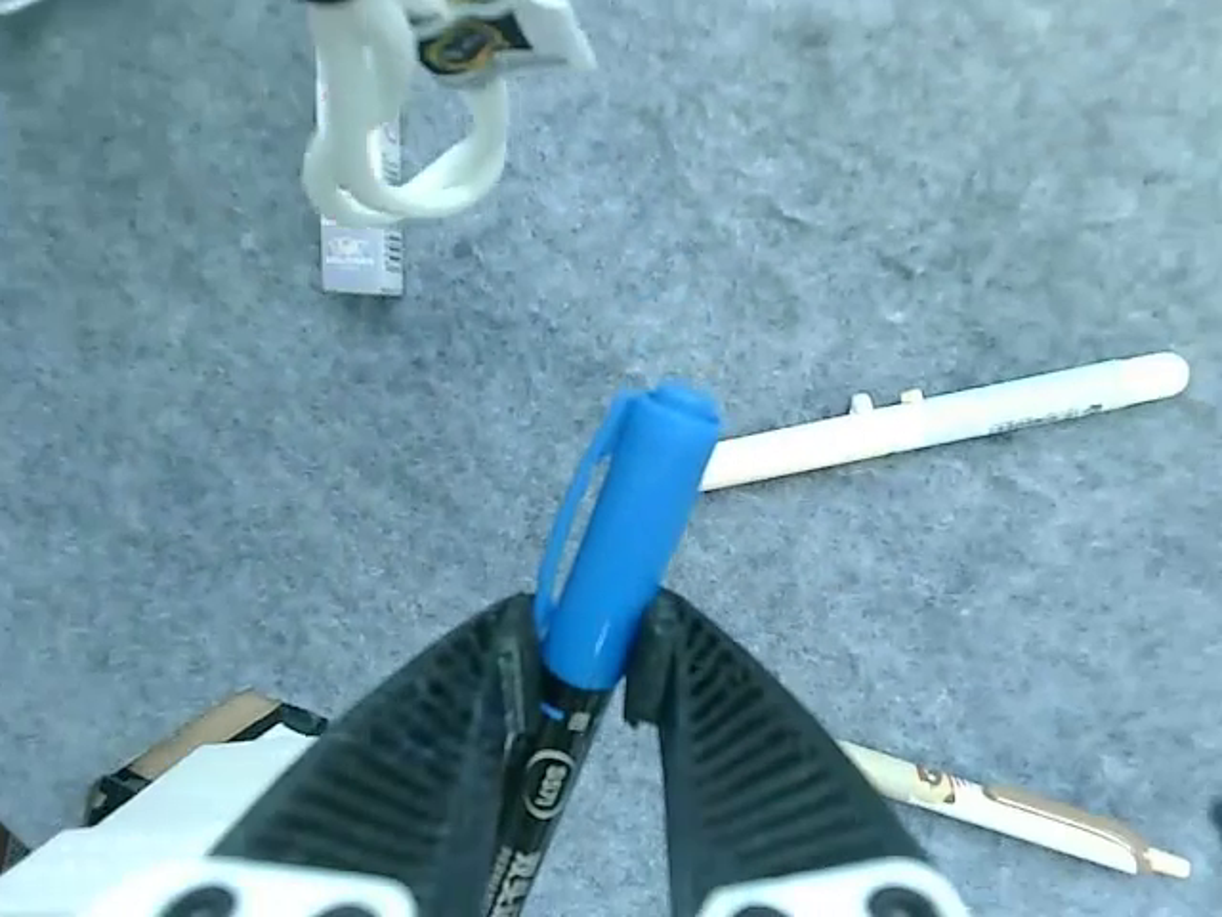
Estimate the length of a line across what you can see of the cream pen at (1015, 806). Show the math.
Real span ~ 1.2 cm
Opposite edges: (1006, 836), (1021, 790)
Span in pixels = sqrt((1021 - 1006)**2 + (836 - 790)**2) = 48 px
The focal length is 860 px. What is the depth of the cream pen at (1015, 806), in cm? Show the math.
Depth = focal length * real span / span in pixels = 860 * 1.2 / 48 = 21.5 cm
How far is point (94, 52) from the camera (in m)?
0.228
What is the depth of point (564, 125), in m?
0.216
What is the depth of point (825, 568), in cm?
23.0
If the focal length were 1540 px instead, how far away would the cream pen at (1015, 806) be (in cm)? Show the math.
Depth = focal length * real span / span in pixels = 1540 * 1.2 / 48 = 38.5 cm
